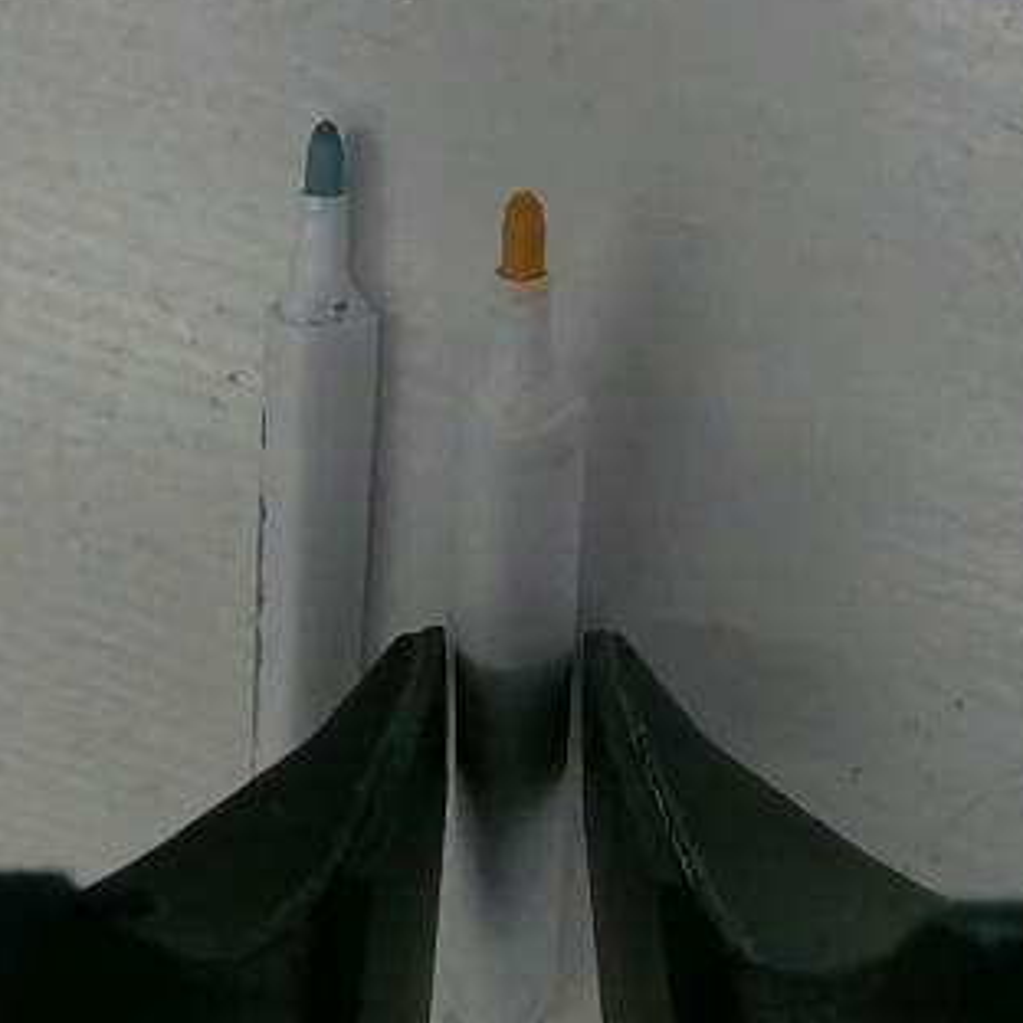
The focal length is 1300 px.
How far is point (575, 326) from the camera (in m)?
0.142
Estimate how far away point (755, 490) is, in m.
0.144
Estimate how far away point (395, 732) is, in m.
0.109
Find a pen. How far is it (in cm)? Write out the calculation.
Location: (322, 329)
Edges: (263, 446), (371, 449)
Size in pixels = sqrt((371 - 263)**2 + (449 - 446)**2) = 108 px
Physical size ~ 1.2 cm
Depth = focal length * physical size / size in pixels = 1300 * 1.2 / 108 = 14.4 cm
